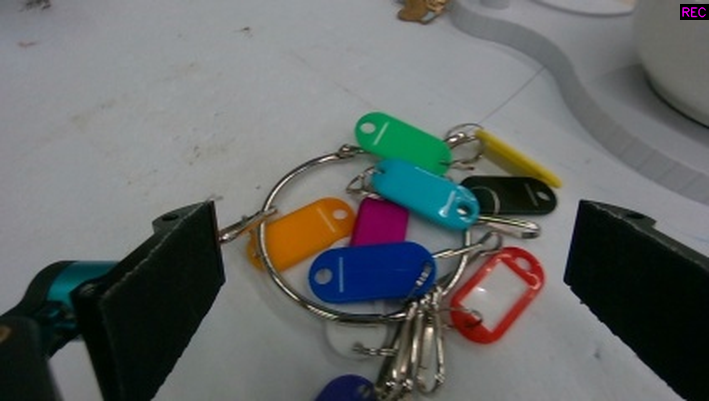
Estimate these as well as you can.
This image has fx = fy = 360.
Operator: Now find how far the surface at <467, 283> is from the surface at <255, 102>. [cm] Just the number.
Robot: 14.7
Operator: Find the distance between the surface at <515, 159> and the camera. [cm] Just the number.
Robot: 17.4
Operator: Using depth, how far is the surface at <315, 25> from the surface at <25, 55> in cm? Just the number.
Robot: 18.2
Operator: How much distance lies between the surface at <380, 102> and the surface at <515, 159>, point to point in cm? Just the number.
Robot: 8.0
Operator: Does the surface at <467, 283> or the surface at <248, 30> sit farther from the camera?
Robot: surface at <248, 30>
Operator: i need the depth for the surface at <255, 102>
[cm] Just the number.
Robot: 20.4
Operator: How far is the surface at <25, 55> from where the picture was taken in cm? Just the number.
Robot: 22.4
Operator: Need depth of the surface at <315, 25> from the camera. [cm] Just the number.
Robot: 25.5
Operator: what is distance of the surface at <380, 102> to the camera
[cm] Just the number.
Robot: 20.8
